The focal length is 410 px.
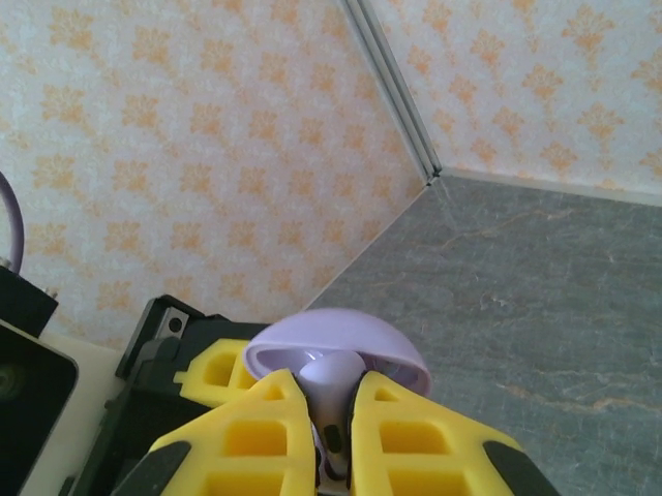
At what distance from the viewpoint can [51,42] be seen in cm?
51.0

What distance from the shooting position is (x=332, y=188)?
2.570 feet

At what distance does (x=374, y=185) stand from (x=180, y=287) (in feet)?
1.389

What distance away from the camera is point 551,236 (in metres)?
0.564

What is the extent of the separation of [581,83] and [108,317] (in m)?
0.755

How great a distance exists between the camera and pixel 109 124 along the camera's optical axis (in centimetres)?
56.4

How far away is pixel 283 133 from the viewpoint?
0.705m

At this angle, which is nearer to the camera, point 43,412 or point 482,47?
point 43,412

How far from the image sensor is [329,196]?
78.5 centimetres

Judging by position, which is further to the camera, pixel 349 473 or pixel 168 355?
pixel 168 355

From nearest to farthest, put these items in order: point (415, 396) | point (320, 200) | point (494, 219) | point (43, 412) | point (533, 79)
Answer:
point (415, 396) → point (43, 412) → point (533, 79) → point (494, 219) → point (320, 200)

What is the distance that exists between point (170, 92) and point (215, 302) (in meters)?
0.350

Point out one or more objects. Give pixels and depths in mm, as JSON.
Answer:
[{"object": "lilac earbud", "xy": [329, 372], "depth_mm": 86}]

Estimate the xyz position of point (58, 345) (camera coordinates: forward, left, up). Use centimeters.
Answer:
(12.4, 8.6, -3.1)

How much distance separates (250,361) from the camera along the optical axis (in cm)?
10.2

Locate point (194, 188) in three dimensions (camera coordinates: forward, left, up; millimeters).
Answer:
(648, 225, 90)

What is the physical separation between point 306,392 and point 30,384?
7.7 centimetres

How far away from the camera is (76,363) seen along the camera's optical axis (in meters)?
0.118
